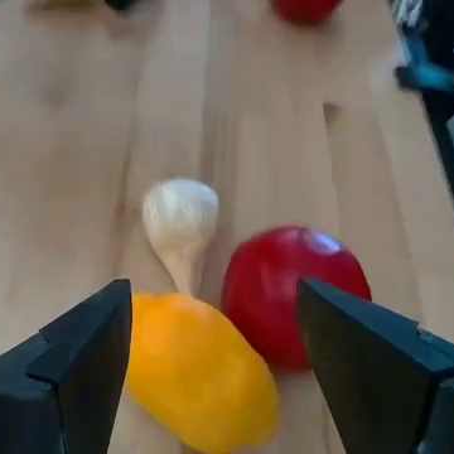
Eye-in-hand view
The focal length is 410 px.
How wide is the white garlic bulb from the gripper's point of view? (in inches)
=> The white garlic bulb is roughly 1.4 inches across.
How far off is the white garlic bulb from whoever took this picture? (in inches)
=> The white garlic bulb is at a depth of 8.0 inches.
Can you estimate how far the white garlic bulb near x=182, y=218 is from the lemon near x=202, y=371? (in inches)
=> In the real scene, the lemon and the white garlic bulb are separated by 3.0 inches, point to point.
